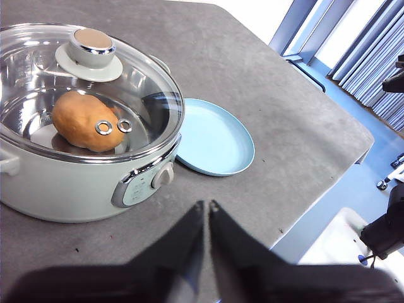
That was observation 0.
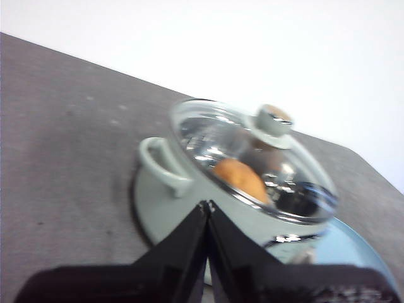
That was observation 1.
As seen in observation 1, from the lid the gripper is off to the left.
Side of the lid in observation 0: left.
